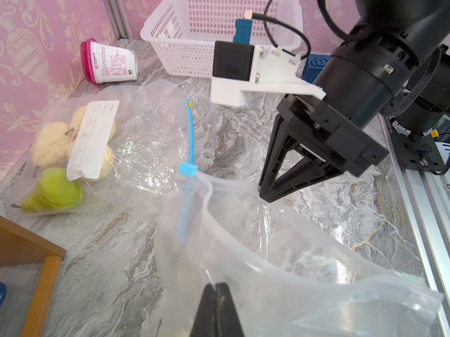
### Suppose two copies of the green pear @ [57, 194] slid sideways at the same speed in opposite directions. Which way, right or left, is the one that exits the photo last going?
Right.

### If the camera swivels sideways, in which direction, left or right, is the green pear lost before it is ever centred?
Right.

